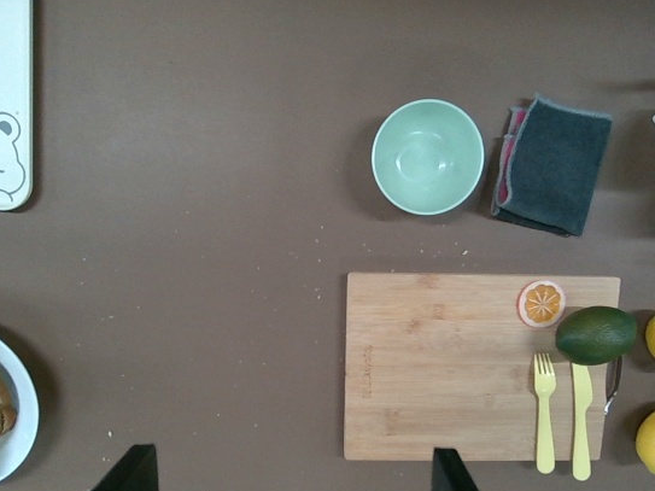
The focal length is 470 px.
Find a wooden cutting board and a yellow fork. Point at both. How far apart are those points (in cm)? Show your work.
Wooden cutting board: pixel (440, 348), depth ≈ 56.6 cm
Yellow fork: pixel (545, 383), depth ≈ 56.2 cm
Offset across the image ≈ 13.4 cm
Depth offset = 56.6 − 56.2 = 0.4 cm
Total distance = √(offset across the image² + depth offset²) = √(13.4² + 0.4²) = 13.4 cm
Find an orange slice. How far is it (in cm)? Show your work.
Position in the image: (542, 298)
Opposite edges: (518, 303), (565, 303)
Apparent span = 565 − 518 = 47 px
Real span ≈ 5.6 cm
Depth = focal length × real span ÷ apparent span = 470 × 5.6 ÷ 47 = 56.0 cm
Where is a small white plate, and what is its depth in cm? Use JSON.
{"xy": [4, 455], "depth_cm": 57.3}
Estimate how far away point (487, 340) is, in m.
0.564
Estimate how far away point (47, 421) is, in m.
0.595
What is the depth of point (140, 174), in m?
0.549
